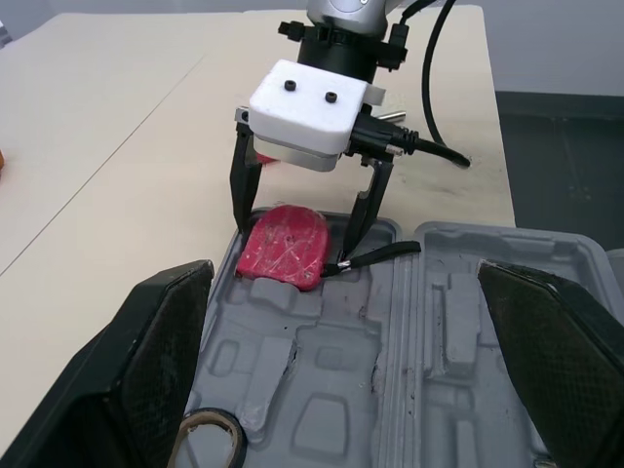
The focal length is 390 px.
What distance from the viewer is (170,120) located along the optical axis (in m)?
0.44

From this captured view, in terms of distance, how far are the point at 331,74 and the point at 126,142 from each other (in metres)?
0.32

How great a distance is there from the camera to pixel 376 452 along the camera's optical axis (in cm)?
18.4

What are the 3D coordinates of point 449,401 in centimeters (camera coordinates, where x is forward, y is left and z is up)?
(19.9, -7.2, -8.6)

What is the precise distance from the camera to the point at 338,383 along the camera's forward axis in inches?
8.41

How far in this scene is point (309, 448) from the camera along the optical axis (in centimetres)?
19.2

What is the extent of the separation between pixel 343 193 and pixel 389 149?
0.14 metres

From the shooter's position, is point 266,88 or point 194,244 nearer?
point 266,88

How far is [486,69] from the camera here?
44.3 centimetres

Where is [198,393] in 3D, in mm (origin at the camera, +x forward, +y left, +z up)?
(214, 64, -89)

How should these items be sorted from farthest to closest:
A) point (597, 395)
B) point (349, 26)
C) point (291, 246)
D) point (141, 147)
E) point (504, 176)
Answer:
1. point (141, 147)
2. point (504, 176)
3. point (291, 246)
4. point (349, 26)
5. point (597, 395)

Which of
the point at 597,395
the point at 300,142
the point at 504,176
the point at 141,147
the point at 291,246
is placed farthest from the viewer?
the point at 141,147

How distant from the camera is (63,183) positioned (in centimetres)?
37.6

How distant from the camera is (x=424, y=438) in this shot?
0.19m

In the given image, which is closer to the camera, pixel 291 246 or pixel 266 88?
pixel 266 88

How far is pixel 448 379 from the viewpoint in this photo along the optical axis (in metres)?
0.20

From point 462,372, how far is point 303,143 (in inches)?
5.83

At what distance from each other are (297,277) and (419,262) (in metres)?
0.08

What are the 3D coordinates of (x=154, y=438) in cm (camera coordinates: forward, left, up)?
(6.5, 2.7, -3.4)

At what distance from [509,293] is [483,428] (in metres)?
0.14

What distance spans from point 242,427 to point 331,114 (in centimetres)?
16.1

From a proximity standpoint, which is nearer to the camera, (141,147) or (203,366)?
(203,366)

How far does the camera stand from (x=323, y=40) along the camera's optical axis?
21.1cm
